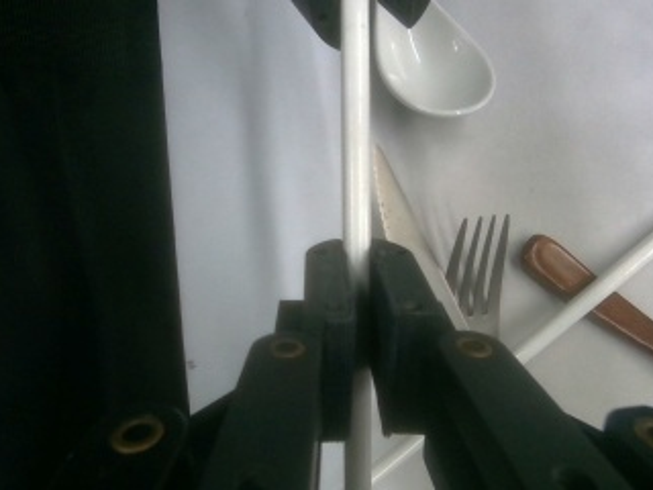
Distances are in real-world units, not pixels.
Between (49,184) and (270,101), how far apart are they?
0.109 m

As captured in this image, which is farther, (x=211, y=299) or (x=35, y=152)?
(x=35, y=152)

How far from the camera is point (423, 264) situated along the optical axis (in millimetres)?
157

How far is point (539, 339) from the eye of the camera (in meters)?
0.174

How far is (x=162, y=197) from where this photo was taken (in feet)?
0.555

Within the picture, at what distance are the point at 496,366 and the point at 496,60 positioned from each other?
0.169 meters

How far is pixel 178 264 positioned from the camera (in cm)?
16.2

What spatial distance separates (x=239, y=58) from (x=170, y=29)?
30mm

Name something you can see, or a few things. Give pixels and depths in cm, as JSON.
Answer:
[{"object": "fork", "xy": [478, 266], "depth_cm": 17.6}]

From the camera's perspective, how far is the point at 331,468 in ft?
0.517

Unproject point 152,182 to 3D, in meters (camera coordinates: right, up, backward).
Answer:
(-0.069, 0.024, -0.172)

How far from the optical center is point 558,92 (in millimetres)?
193

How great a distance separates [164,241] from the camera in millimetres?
166

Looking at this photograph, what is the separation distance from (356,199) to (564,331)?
0.131 metres

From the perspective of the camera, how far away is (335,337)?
71mm

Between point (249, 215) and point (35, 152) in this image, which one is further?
point (35, 152)

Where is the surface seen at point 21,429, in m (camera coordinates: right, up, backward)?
(-0.118, -0.071, -0.167)

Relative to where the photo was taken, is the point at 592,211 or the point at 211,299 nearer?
the point at 211,299
